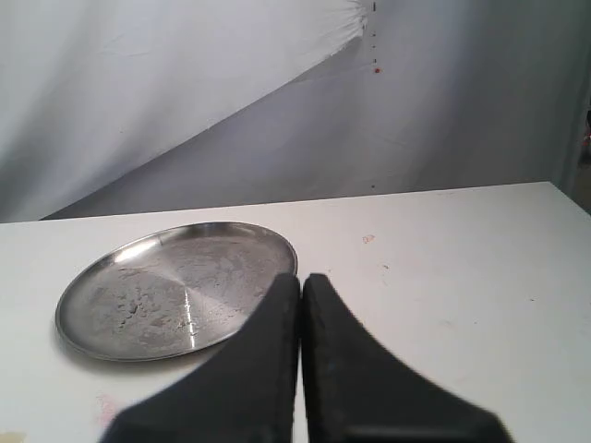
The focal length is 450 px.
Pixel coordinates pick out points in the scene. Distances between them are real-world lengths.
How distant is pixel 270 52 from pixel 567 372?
0.70 metres

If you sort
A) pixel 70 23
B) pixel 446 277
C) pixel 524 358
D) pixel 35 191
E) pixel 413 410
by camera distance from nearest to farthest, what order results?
pixel 413 410 → pixel 524 358 → pixel 446 277 → pixel 70 23 → pixel 35 191

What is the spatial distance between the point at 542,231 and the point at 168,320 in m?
0.46

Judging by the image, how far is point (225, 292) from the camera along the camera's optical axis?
509 mm

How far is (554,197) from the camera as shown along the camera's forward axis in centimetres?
65.3

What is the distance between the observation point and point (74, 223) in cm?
73.0

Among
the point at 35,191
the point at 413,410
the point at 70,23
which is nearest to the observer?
the point at 413,410

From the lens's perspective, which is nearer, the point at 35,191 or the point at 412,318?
the point at 412,318

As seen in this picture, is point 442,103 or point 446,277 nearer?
point 446,277

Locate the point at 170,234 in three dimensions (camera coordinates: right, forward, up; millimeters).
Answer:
(-173, 636, -44)

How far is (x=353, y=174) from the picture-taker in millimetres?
996

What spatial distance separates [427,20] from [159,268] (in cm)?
65.2

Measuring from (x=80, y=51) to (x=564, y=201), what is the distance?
0.85 meters

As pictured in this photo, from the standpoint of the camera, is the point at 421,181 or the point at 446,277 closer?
the point at 446,277

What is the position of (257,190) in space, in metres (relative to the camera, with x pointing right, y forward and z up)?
(-0.083, 1.017, 0.028)

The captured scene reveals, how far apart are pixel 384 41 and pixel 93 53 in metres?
0.54

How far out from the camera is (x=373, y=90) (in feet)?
2.98

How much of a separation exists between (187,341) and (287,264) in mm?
149

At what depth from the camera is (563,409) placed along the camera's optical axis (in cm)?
33.6

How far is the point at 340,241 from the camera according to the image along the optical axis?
1.947 feet

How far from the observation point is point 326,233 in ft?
2.03

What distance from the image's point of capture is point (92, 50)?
0.85m

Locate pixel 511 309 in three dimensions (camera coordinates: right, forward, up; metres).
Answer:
(0.209, 0.442, -0.103)
